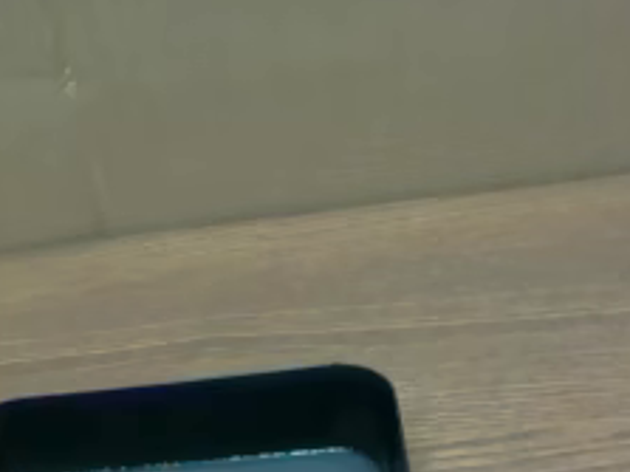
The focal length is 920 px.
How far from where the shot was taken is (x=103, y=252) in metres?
0.617

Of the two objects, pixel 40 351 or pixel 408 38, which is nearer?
pixel 40 351

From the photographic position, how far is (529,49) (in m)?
0.586

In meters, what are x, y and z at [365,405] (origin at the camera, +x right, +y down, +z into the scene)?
(0.019, 0.069, 0.380)

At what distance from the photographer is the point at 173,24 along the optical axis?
0.573 m

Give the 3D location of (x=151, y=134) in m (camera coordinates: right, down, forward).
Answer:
(-0.111, -0.068, 0.608)

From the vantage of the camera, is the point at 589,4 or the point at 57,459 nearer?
the point at 57,459

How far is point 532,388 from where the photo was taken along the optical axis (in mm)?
428

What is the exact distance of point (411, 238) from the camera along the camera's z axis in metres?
0.577

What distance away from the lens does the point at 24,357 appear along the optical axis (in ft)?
1.645

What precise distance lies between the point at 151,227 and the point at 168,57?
0.408ft

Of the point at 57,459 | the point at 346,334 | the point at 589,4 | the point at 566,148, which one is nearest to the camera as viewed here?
the point at 57,459

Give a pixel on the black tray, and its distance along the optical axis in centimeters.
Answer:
[168,394], 38.5 centimeters

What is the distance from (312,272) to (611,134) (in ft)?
0.693

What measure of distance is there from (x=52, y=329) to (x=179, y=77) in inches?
7.17

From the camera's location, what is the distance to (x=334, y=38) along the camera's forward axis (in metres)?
0.579

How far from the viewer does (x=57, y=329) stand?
52.8 cm

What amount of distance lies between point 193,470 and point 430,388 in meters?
0.118
